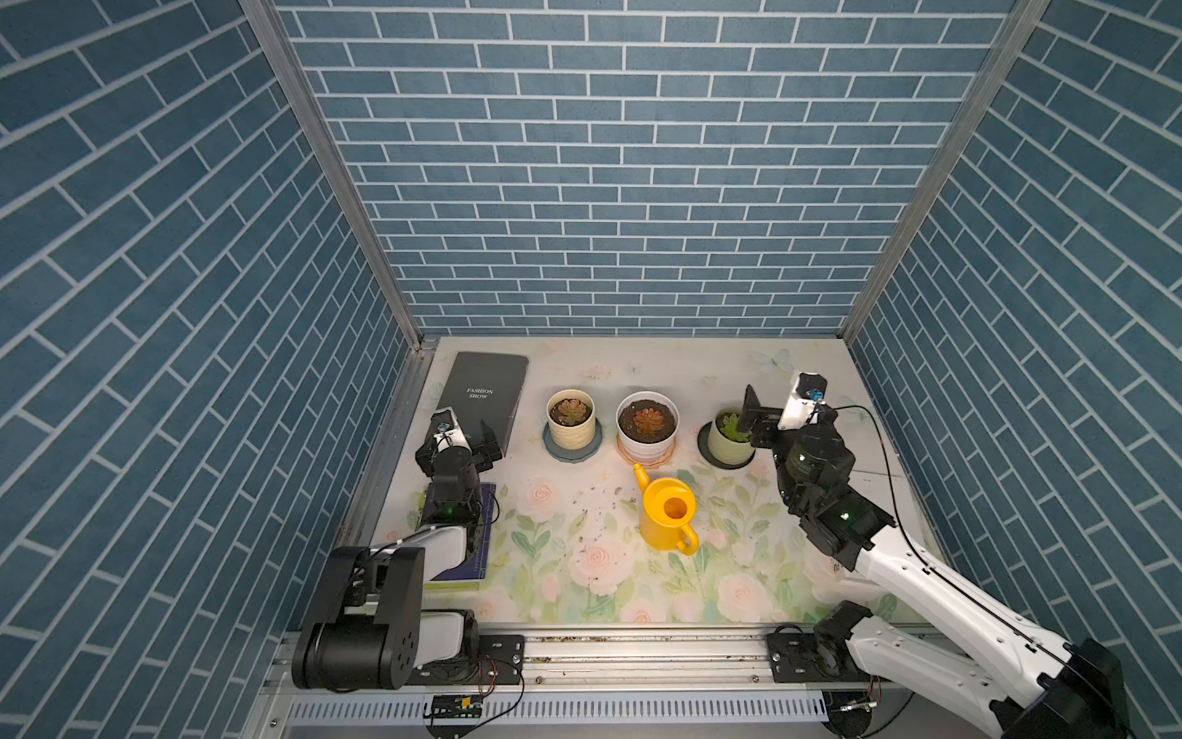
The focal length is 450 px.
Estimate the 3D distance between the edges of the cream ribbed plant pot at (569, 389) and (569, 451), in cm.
13.4
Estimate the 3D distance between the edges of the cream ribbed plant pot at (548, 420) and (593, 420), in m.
0.100
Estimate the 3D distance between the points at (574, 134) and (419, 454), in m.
0.660
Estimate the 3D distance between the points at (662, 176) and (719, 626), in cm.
87.1
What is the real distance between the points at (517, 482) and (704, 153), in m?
0.769
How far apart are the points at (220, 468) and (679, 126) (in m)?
0.935
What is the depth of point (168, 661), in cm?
57.4
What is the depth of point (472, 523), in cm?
68.8
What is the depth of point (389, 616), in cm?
43.4
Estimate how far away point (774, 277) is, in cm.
112.7
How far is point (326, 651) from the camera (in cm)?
41.5
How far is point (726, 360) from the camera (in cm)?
119.6
